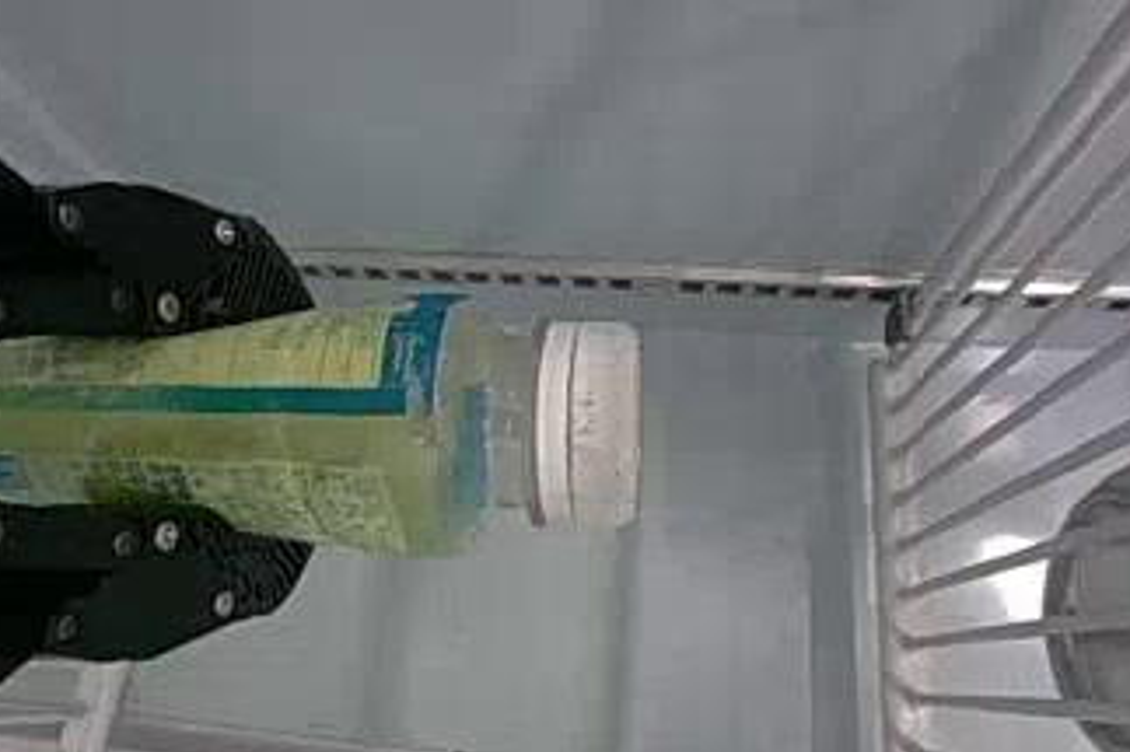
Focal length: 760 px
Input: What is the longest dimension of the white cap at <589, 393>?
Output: About 3.7 cm.
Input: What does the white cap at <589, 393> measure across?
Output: About 1.8 cm.
